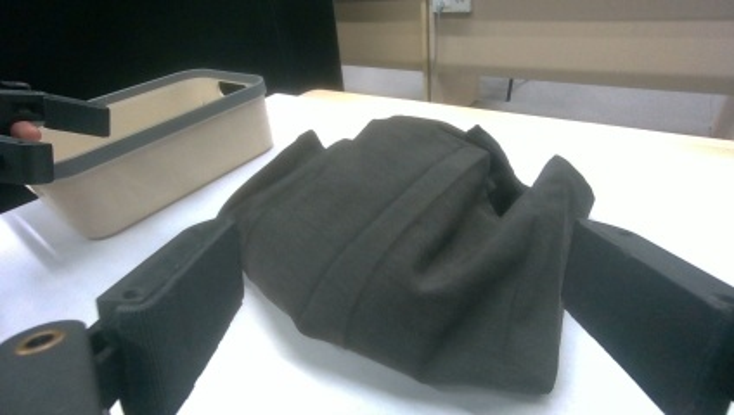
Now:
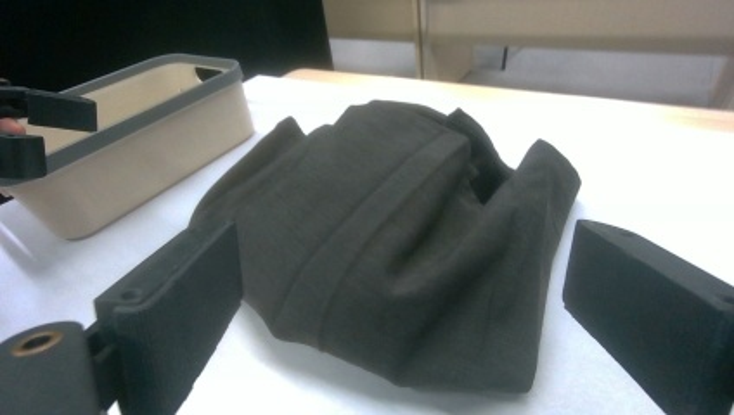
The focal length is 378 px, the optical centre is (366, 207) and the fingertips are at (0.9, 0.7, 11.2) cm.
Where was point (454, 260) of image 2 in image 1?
[478, 261]
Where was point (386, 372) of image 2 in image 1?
[411, 369]
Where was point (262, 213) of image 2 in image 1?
[288, 215]
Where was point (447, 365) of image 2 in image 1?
[472, 362]
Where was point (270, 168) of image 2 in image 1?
[294, 175]
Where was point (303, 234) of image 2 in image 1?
[331, 234]
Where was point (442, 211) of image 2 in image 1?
[463, 219]
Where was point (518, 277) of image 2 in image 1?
[538, 281]
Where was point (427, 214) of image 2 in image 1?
[450, 219]
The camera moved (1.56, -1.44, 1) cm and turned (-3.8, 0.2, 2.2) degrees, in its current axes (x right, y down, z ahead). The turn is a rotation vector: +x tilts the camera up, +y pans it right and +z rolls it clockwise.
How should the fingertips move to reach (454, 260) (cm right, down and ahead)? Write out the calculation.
Match in image 1: (478, 261)
Lens distortion: small
Corrected for the turn = (478, 261) rotated by (3.8, -0.2, -2.2) degrees = (477, 231)
Parallax in y = 231 - 260 = -29 px
Pixels from centre = 231 - 207 = 24 px
Depth = (focal length · move down - pixels from centre · move ahead) / parallax = (378 · (-1.44) - 24 · 1) / (-29) = (-544.32 - 24) / (-29) = -568.32 / (-29) = 19.6 cm
Right of the camera = (x - centre x) · depth / focal length = (454 - 366) · 19.6 / 378 = 4.6 cm
Down from the camera = (y - centre y) · depth / focal length = (260 - 207) · 19.6 / 378 = 2.7 cm
From the fingertips = (right, down, depth) - fingertips = (4.6, 2.7, 19.6) - (0.9, 0.7, 11.2) = (3.7, 2.0, 8.4) cm
Would closing now pinch that exact spot? no
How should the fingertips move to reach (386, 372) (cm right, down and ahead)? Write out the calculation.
Match in image 1: (411, 369)
Lens distortion: small
Corrected for the turn = (411, 369) rotated by (3.8, -0.2, -2.2) degrees = (414, 338)
Parallax in y = 338 - 372 = -34 px
Pixels from centre = 338 - 207 = 131 px
Depth = (focal length · move down - pixels from centre · move ahead) / parallax = (378 · (-1.44) - 131 · 1) / (-34) = (-544.32 - 131) / (-34) = -675.32 / (-34) = 19.9 cm
Right of the camera = (x - centre x) · depth / focal length = (386 - 366) · 19.9 / 378 = 1.1 cm
Down from the camera = (y - centre y) · depth / focal length = (372 - 207) · 19.9 / 378 = 8.7 cm
From the fingertips = (right, down, depth) - fingertips = (1.1, 8.7, 19.9) - (0.9, 0.7, 11.2) = (0.2, 8.0, 8.7) cm
Would closing now pinch that exact spot? no
